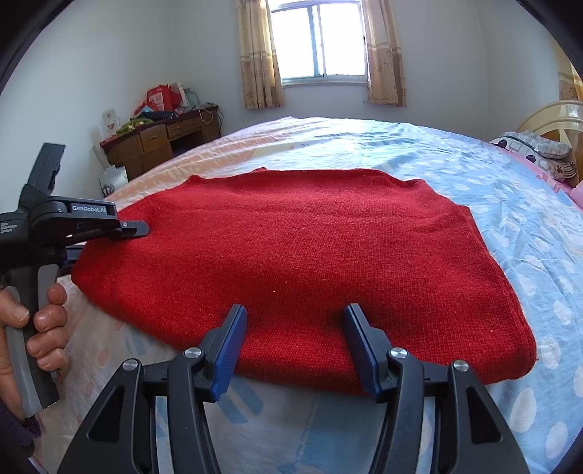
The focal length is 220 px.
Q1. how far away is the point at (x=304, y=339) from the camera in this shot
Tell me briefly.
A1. 4.1 inches, roughly.

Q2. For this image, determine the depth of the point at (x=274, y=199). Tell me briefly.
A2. Estimated at 8.8 inches.

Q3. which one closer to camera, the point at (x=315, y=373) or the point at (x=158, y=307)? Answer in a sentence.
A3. The nearer one is the point at (x=315, y=373).

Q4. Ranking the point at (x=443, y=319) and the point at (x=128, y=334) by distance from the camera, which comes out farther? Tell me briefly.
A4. The point at (x=128, y=334), I'd say.

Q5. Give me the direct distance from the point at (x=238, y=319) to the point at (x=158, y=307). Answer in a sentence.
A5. The distance is about 2.4 inches.

